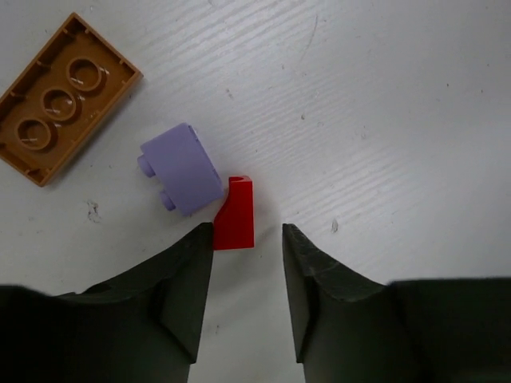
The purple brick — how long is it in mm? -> 31 mm
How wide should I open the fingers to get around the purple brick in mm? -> 20 mm
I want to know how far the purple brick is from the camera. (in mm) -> 117 mm
